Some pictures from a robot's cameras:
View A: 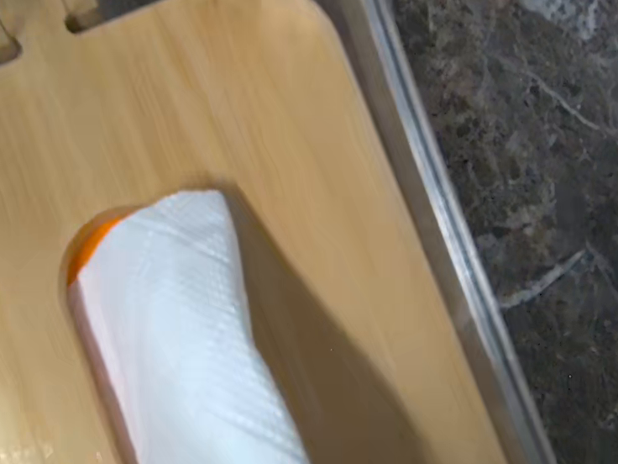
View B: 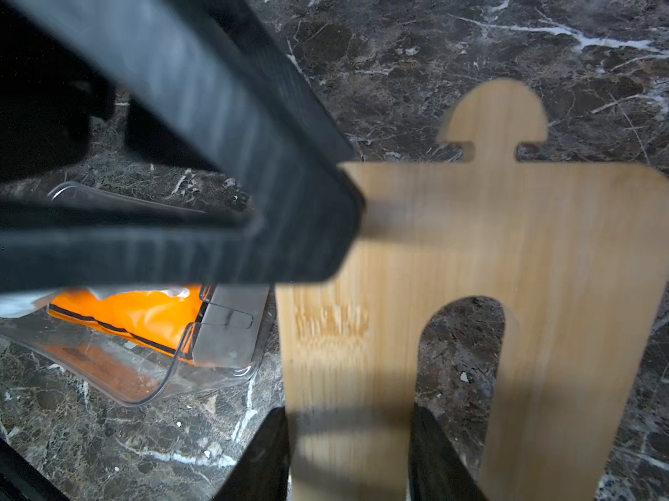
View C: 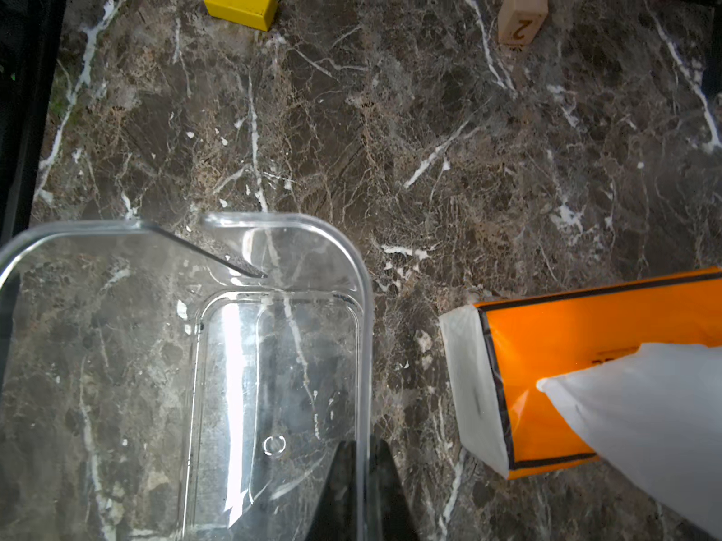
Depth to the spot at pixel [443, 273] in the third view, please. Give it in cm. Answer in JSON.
{"result_cm": 25.3}
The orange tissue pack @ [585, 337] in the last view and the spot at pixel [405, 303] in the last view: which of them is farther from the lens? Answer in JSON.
{"result": "spot at pixel [405, 303] in the last view"}
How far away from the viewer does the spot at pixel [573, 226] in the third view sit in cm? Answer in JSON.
{"result_cm": 26.2}
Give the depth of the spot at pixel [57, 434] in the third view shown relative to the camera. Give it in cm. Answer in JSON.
{"result_cm": 22.5}
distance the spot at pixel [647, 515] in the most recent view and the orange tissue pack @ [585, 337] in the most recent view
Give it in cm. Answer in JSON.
{"result_cm": 17.3}
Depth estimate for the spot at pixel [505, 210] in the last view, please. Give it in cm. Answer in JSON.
{"result_cm": 26.4}
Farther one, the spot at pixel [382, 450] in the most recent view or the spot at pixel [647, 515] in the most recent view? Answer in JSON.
{"result": "spot at pixel [647, 515] in the most recent view"}
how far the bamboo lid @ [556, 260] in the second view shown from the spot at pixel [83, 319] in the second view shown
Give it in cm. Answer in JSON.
{"result_cm": 30.8}
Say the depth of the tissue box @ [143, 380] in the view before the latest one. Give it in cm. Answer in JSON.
{"result_cm": 29.0}
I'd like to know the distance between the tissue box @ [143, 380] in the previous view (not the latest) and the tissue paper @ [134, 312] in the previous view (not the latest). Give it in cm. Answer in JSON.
{"result_cm": 12.3}
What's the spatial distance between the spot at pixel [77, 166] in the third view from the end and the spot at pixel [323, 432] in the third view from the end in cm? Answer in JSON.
{"result_cm": 6.9}
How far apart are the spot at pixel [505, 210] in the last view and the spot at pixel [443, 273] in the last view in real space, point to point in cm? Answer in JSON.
{"result_cm": 7.5}
